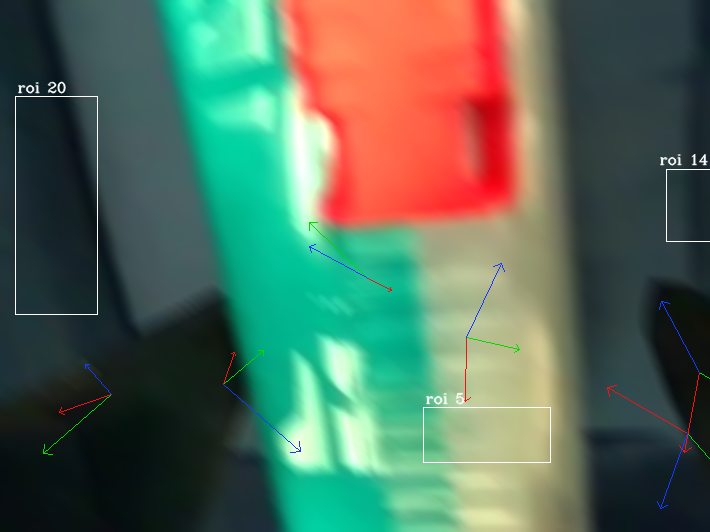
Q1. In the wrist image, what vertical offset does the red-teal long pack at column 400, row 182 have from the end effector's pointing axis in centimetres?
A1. up: 3.4 cm

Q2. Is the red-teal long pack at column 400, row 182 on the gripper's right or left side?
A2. left

